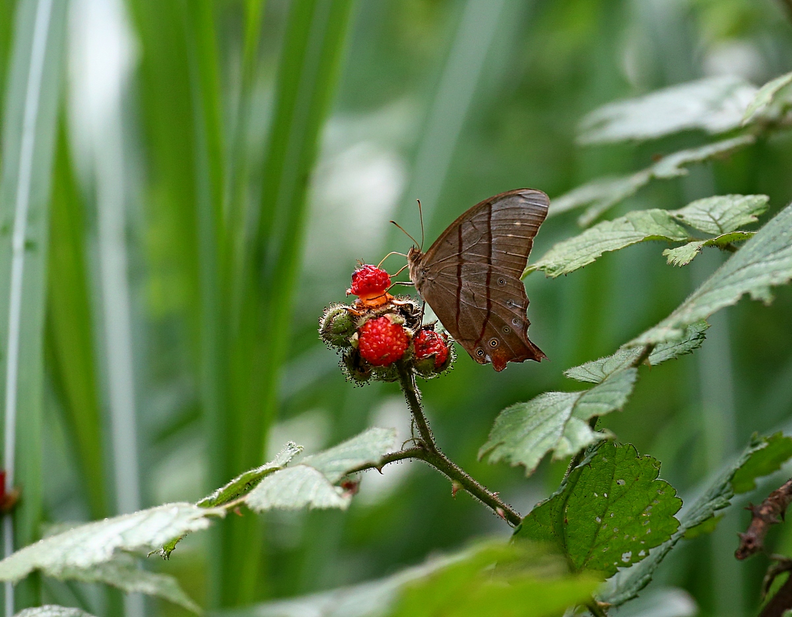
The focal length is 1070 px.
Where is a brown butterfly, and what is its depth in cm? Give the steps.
Position in the image: (484, 276)
Edge pixels: (475, 360), (492, 197)
Size in the image = sqrt((492 - 475)**2 + (360 - 197)**2) = 164 px
Real size ~ 4.0 cm
Depth = focal length * real size / size in the image = 1070 * 4.0 / 164 = 26.1 cm
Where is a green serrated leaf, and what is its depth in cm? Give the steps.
Position in the image: (639, 179)
Edge pixels: (547, 214), (752, 135)
Size in the image = sqrt((752 - 547)**2 + (214 - 135)**2) = 220 px
Real size ~ 5.7 cm
Depth = focal length * real size / size in the image = 1070 * 5.7 / 220 = 27.7 cm
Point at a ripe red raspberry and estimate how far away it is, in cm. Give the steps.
Position in the image: (381, 341)
Edge pixels: (358, 341), (408, 341)
Size in the image = 408 - 358 = 50 px
Real size ~ 1.1 cm
Depth = focal length * real size / size in the image = 1070 * 1.1 / 50 = 23.5 cm
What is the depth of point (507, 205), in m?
0.250
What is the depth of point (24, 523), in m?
0.265
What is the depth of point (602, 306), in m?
0.401
